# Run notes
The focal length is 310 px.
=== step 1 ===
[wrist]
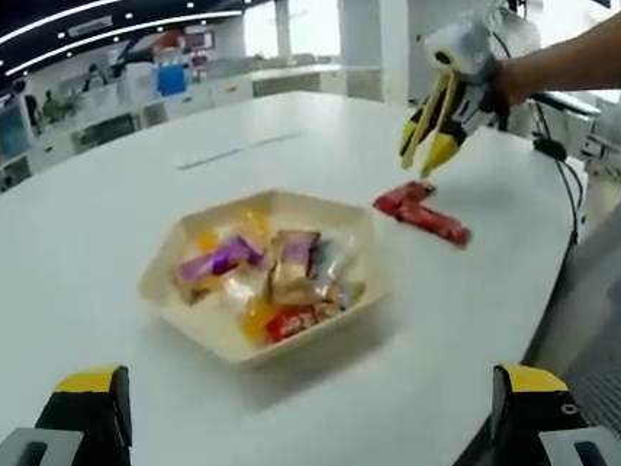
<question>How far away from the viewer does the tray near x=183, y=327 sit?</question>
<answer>20.0 centimetres</answer>
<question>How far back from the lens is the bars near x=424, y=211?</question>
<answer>32.6 centimetres</answer>
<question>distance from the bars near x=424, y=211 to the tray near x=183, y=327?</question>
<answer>26.9 centimetres</answer>
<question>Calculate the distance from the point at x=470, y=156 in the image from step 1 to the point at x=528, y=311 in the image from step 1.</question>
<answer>40.2 centimetres</answer>
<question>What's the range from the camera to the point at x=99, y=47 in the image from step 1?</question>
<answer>428.1 centimetres</answer>
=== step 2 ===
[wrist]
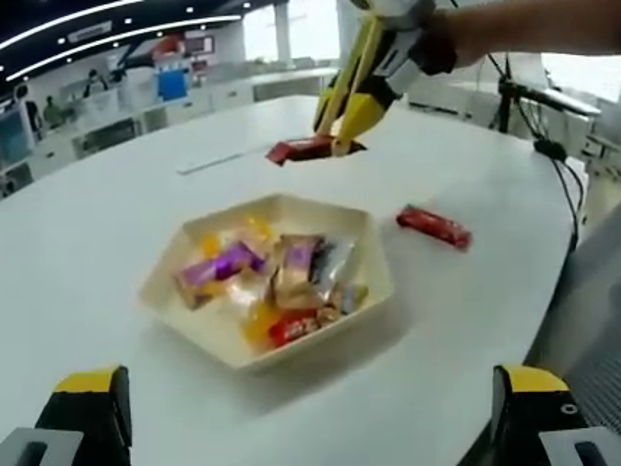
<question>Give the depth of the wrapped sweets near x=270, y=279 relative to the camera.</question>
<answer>22.7 centimetres</answer>
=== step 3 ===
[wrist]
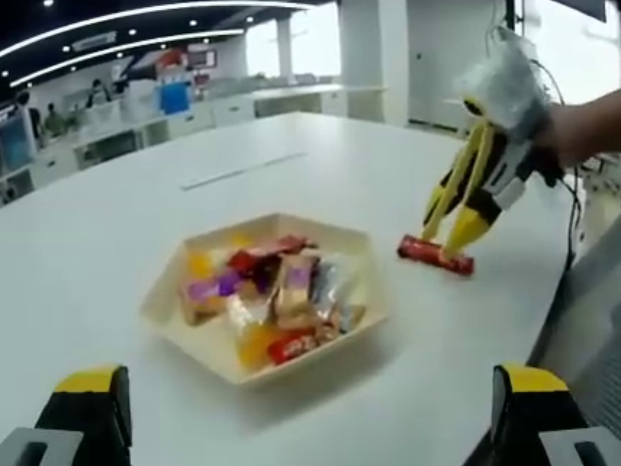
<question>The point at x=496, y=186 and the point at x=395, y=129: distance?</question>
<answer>77.9 centimetres</answer>
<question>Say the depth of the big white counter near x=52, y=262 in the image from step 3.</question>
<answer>34.6 centimetres</answer>
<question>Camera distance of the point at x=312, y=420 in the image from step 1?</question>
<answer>15.8 centimetres</answer>
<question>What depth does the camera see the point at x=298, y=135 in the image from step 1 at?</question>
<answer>66.3 centimetres</answer>
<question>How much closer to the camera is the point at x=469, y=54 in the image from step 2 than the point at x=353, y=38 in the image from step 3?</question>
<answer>369.3 centimetres</answer>
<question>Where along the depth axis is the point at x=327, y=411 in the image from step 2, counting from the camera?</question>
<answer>16.5 centimetres</answer>
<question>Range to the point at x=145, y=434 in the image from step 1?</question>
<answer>14.3 centimetres</answer>
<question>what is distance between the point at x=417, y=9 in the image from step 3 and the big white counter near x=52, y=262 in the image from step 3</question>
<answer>565.9 centimetres</answer>
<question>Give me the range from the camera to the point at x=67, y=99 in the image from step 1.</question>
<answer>399.7 centimetres</answer>
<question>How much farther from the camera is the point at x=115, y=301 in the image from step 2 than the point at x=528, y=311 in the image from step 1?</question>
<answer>4.6 centimetres</answer>
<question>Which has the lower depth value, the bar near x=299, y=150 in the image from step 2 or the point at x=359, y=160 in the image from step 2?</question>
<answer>the bar near x=299, y=150 in the image from step 2</answer>
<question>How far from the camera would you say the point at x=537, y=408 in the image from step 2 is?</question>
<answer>6.1 centimetres</answer>
